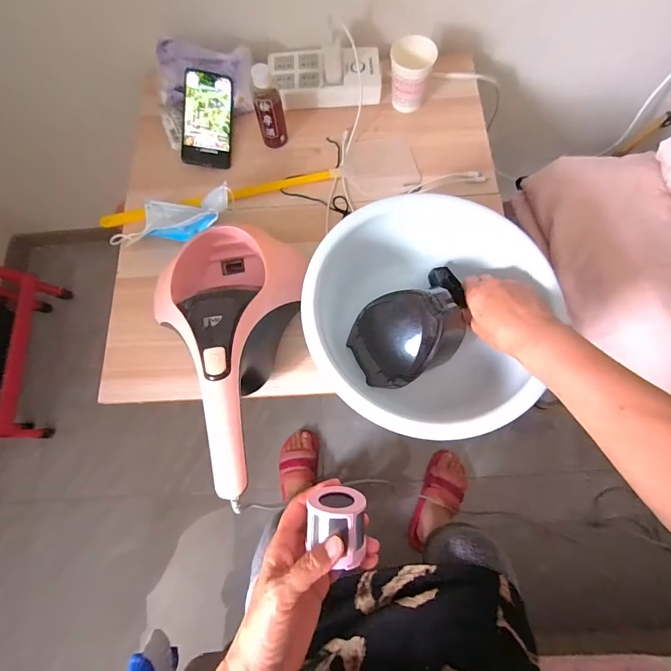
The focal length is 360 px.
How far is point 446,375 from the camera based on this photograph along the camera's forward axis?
486 millimetres

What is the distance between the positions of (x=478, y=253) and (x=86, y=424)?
1.25m

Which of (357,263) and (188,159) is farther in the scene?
(188,159)

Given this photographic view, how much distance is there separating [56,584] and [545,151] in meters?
1.74

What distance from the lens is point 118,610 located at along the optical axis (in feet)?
3.20

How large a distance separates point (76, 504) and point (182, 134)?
3.691 ft

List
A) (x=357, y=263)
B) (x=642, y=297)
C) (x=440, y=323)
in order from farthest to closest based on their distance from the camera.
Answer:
(x=642, y=297) → (x=357, y=263) → (x=440, y=323)

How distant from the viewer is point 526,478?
1.03 metres

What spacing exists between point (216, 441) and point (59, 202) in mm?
1274

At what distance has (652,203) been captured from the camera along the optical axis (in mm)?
616

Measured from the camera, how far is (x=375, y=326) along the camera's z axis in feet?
1.46

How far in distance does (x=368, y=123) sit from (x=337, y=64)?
0.10m

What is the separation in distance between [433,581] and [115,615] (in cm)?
97.1

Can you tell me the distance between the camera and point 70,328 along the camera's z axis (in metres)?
1.20

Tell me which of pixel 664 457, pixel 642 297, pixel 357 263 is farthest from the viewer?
pixel 642 297

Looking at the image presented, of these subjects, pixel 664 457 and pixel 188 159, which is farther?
pixel 188 159

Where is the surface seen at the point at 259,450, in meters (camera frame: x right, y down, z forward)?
(-0.229, 0.347, 1.077)

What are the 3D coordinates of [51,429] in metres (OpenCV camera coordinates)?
(-0.887, 0.293, 1.115)

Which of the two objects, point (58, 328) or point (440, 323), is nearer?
point (440, 323)

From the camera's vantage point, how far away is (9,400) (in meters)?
0.99

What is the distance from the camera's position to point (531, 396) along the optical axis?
0.37 metres

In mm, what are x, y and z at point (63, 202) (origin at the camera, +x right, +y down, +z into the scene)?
(-906, -444, 1190)

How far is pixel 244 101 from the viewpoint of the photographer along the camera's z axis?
618 millimetres
